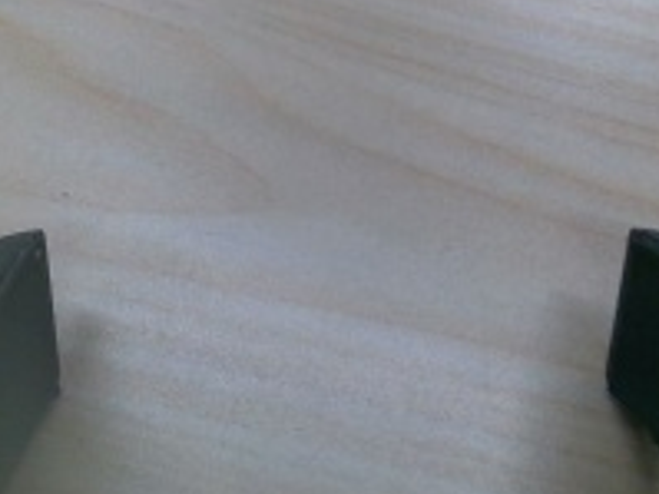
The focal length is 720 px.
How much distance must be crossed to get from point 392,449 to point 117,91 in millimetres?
76

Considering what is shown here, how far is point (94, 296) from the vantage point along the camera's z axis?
0.357 feet

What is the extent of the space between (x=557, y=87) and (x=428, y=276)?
45 millimetres

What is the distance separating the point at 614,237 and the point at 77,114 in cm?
9.2

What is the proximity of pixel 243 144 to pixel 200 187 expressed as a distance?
0.43 inches

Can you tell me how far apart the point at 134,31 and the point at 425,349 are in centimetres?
7.8

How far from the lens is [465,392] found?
10.8 cm

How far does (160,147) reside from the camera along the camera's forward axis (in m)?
0.120

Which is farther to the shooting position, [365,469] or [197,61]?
[197,61]

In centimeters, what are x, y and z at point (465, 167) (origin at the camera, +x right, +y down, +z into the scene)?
(2.3, -1.4, 12.3)

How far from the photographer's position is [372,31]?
0.440 ft

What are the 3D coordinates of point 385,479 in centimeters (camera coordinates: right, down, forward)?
(0.8, 3.2, 10.2)

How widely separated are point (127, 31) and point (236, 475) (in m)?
0.082

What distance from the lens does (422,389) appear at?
0.107 metres

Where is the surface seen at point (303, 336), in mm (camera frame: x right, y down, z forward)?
(-4, 13, 109)

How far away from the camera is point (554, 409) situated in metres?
0.108

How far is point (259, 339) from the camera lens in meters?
0.108

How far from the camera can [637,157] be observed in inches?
4.99

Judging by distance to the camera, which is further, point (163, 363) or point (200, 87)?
point (200, 87)

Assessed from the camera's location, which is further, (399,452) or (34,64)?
(34,64)

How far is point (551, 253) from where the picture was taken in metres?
0.118
